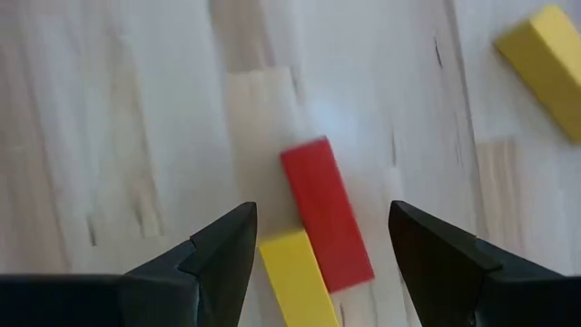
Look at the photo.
Question: In pixel coordinates where y counts downward from the top row, which of the red block at pixel x=324, y=211 or the yellow block at pixel x=297, y=278 has the smaller y value?
Answer: the red block

Question: Treating the image as a 2D array with row 0 at the bottom, is the red block at pixel x=324, y=211 in a lower-numbered row than the yellow block at pixel x=297, y=278?
Answer: no

